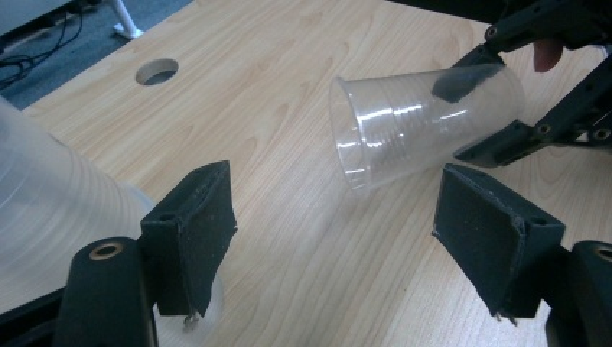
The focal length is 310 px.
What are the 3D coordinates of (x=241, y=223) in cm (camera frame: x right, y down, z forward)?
(-4.8, 3.7, 23.4)

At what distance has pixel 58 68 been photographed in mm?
1458

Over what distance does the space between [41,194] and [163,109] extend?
0.249m

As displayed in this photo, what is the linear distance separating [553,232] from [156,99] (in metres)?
0.348

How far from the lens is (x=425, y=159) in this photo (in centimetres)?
18.1

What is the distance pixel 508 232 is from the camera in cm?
7.1

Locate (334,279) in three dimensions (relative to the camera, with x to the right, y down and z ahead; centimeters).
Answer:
(1.8, 6.9, 20.3)

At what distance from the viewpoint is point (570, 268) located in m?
0.064

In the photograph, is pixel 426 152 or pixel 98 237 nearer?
pixel 98 237

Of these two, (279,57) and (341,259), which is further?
(279,57)

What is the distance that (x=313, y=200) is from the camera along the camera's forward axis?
0.240 meters

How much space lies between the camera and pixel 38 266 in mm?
94

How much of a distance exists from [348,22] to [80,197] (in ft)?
1.195

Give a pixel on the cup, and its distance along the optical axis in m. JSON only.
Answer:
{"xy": [425, 122], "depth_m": 0.171}

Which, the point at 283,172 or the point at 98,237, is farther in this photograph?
the point at 283,172

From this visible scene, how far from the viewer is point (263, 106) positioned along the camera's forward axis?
307 millimetres

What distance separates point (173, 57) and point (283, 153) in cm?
21.1

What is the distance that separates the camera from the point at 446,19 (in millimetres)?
370
